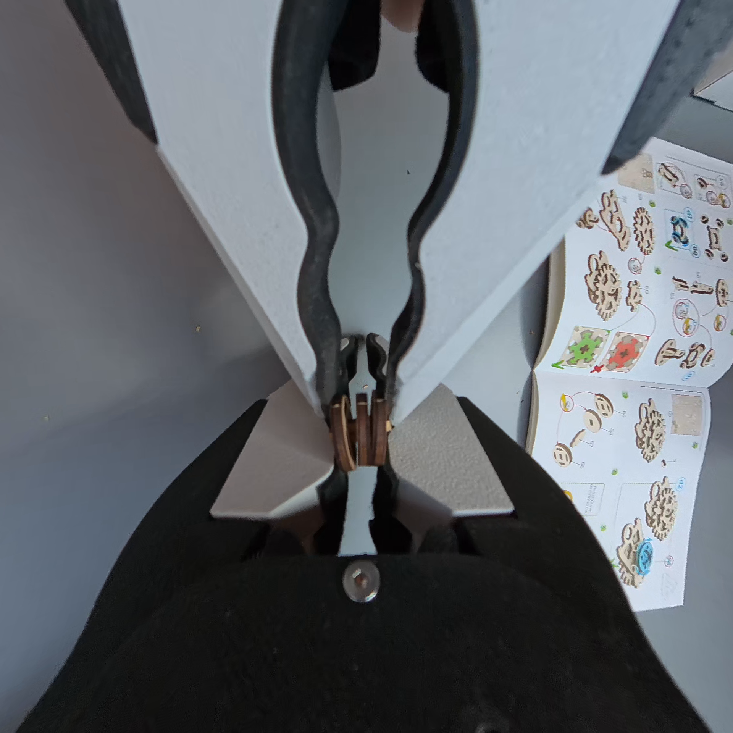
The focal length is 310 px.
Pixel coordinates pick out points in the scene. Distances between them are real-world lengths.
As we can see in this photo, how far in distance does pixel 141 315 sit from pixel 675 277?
0.945 ft

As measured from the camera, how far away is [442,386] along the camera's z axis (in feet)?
0.330

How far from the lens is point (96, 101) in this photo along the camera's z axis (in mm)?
126

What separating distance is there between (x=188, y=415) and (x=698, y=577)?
0.351 m

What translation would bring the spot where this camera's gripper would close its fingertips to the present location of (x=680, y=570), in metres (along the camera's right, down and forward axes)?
(0.220, 0.155, 0.061)

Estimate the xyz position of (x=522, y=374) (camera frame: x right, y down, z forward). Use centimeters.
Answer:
(9.1, 0.5, 18.0)

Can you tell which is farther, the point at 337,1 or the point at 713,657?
the point at 713,657

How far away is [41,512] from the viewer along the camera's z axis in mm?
129

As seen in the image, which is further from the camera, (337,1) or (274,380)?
(274,380)

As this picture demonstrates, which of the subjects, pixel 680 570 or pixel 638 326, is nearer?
pixel 638 326

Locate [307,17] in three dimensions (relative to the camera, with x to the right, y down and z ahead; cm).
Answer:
(-0.7, -4.4, 3.8)

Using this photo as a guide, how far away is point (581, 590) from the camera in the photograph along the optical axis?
5.2 centimetres

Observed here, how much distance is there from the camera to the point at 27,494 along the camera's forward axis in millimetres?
128

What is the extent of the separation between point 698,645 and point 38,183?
0.471m

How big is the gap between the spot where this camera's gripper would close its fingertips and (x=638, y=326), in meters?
0.162

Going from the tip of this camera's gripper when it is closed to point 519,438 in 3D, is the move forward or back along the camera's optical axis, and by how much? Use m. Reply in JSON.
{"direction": "forward", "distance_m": 0.029}

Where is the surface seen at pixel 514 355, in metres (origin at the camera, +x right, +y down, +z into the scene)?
(0.086, -0.006, 0.178)

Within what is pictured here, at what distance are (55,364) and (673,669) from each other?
0.417 metres

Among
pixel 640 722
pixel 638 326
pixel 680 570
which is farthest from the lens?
pixel 680 570

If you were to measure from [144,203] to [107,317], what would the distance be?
5.1 cm

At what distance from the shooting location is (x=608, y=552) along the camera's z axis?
0.199 meters

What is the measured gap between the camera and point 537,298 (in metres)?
0.179

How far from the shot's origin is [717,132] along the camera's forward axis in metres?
0.204

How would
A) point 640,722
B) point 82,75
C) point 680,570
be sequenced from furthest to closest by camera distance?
point 680,570 → point 82,75 → point 640,722

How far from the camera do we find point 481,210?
45mm

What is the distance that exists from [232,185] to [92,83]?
0.488 ft

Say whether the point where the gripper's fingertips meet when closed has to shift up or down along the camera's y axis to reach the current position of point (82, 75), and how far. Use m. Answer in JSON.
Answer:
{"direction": "up", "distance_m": 0.105}
